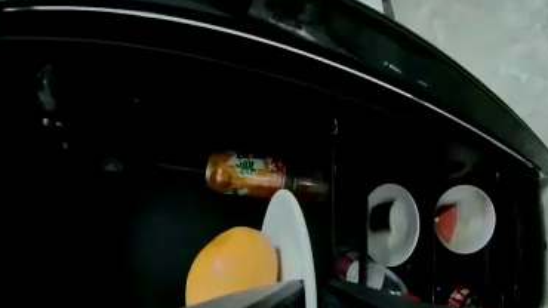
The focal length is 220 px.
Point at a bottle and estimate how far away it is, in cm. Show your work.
Location: (248, 173)
Edge pixels: (264, 197), (269, 158)
Size in the image = √((269 - 264)² + (197 - 158)²) = 39 px
Physical size ≈ 5.8 cm
Distance = focal length · physical size / size in the image = 220 · 5.8 / 39 = 32.7 cm
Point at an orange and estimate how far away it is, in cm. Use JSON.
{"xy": [231, 265], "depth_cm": 14.1}
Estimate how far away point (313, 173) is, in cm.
34.9
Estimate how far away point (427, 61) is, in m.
0.17
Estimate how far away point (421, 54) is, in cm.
16.9
